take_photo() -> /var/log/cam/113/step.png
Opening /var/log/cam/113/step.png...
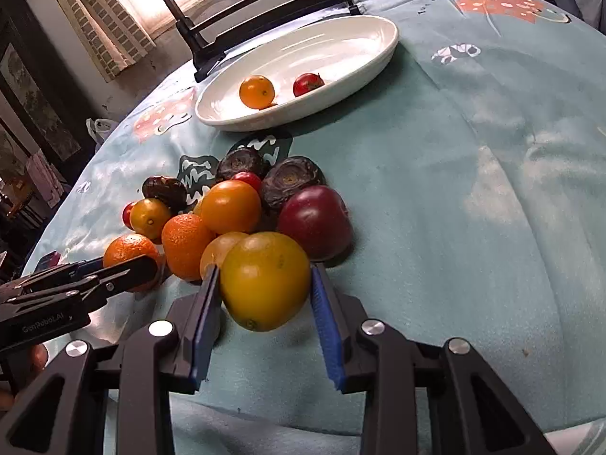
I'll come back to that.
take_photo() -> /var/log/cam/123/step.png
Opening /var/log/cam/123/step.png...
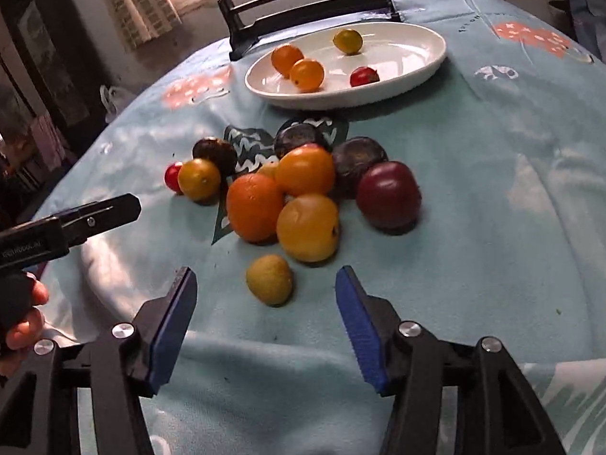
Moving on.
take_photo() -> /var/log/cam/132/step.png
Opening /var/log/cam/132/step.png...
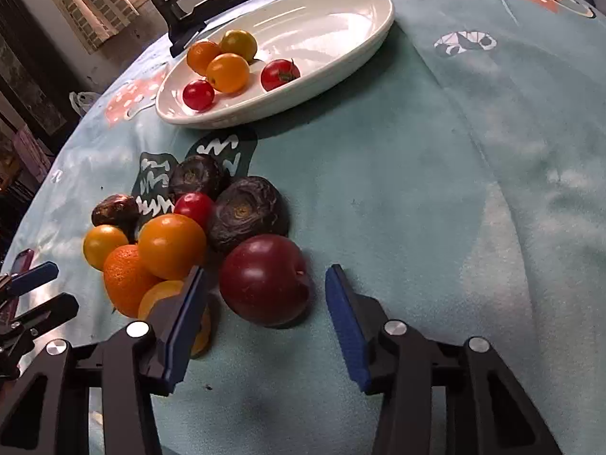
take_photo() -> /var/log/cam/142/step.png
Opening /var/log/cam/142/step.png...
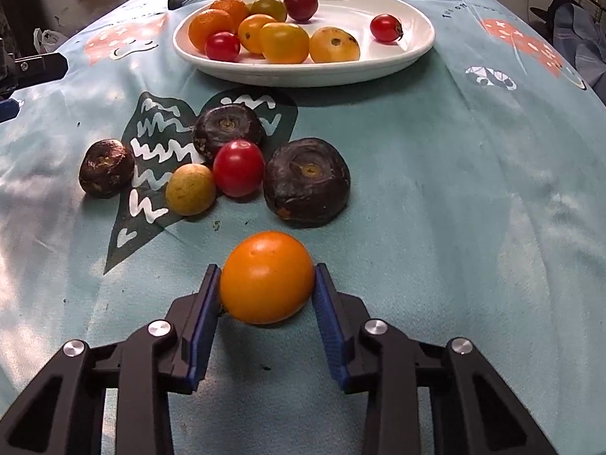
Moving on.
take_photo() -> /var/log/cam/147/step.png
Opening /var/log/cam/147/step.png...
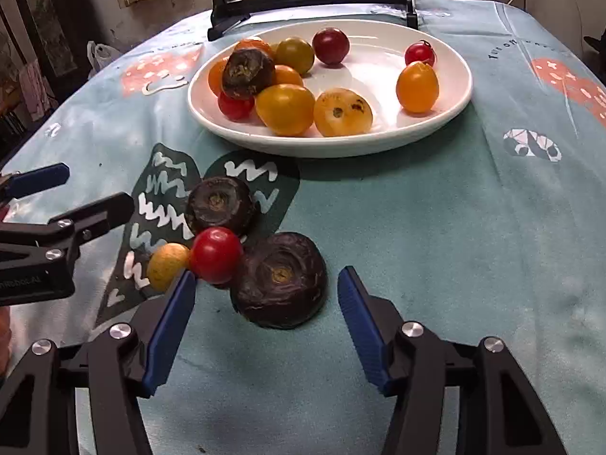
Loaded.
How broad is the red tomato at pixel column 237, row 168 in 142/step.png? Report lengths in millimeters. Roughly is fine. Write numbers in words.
twenty-seven millimetres
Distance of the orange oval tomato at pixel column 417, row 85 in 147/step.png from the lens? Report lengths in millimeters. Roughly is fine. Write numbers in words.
one hundred eighty-two millimetres
